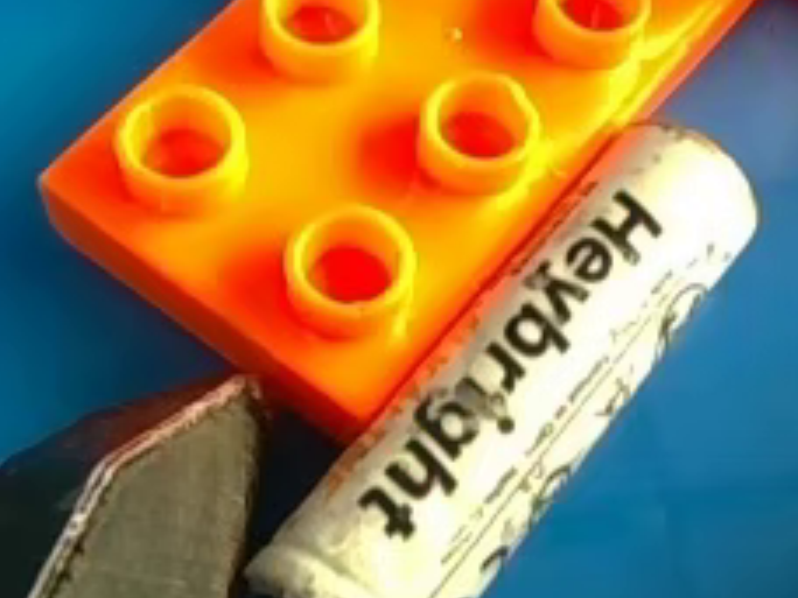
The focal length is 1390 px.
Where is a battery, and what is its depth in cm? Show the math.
Position in the image: (411, 526)
Edge pixels: (445, 335), (587, 449)
Span in pixels = √((587 − 445)² + (449 − 335)²) = 182 px
Physical span ≈ 1.3 cm
Depth = focal length × physical span / span in pixels = 1390 × 1.3 / 182 = 9.9 cm
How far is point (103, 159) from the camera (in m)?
0.100
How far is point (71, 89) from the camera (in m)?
0.114
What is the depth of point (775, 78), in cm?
13.1
